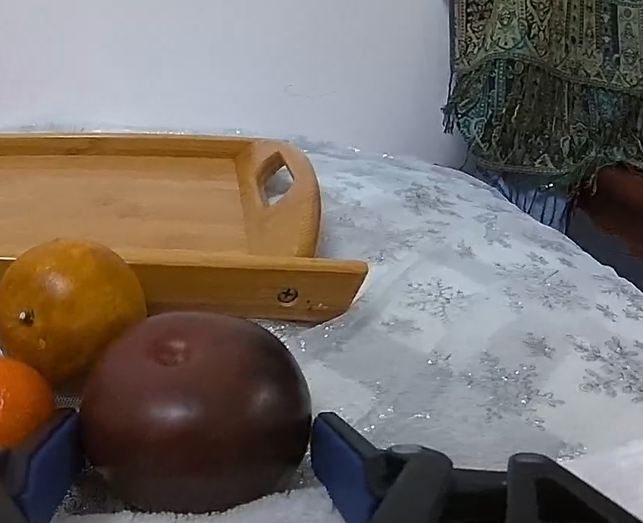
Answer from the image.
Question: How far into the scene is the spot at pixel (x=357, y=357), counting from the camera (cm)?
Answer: approximately 22.0 cm

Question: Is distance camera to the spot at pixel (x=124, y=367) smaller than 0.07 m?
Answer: no

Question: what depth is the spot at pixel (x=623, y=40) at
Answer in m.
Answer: approximately 0.691 m

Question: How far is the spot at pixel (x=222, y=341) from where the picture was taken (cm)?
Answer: approximately 13.0 cm

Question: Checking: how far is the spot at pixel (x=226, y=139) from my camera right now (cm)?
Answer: approximately 44.2 cm

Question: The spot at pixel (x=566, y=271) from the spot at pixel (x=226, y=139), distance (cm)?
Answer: approximately 27.7 cm

